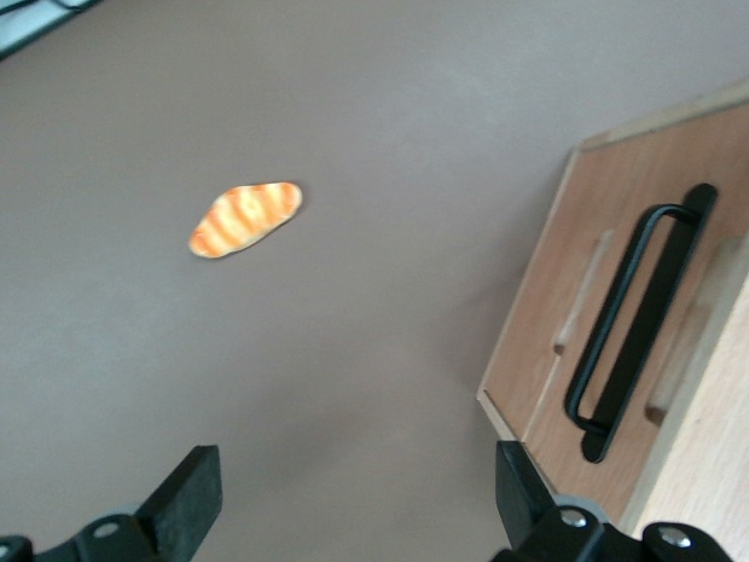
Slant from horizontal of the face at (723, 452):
1°
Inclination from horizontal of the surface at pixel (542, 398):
88°
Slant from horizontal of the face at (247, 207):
13°
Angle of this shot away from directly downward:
8°
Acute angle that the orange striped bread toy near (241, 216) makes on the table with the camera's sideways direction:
33°
